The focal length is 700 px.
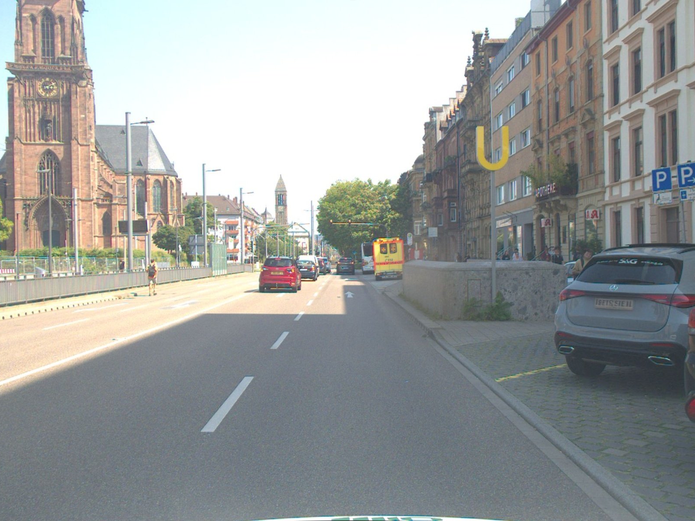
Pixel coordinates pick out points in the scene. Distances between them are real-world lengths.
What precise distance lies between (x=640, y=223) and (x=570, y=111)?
11382mm

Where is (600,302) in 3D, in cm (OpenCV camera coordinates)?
(303, 48, 836)

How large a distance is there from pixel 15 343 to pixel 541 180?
36.5 m

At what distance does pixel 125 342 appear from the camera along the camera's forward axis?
42.6 ft

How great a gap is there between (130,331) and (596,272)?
10584mm

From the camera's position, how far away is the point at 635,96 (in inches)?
1261

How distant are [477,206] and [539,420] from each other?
207 ft

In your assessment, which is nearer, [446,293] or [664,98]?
[446,293]

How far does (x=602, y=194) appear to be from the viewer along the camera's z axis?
119ft

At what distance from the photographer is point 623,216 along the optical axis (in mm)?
33887

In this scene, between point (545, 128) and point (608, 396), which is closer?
point (608, 396)

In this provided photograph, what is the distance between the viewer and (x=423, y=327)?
1605cm

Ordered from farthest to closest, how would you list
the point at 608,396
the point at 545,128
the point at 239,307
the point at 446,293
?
the point at 545,128
the point at 239,307
the point at 446,293
the point at 608,396

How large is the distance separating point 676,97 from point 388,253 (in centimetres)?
2344

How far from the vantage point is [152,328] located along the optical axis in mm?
16031

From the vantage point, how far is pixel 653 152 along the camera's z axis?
30.2m

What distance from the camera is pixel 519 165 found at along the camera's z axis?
53000mm

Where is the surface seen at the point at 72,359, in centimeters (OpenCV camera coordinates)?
(-422, 144, 1079)

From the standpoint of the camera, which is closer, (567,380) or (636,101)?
(567,380)

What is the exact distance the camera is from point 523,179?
52798mm

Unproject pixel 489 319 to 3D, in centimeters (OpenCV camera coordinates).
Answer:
(340, 134, 1681)

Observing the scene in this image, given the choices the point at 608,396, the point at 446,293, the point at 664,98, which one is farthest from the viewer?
the point at 664,98

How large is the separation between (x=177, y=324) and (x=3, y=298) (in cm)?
889
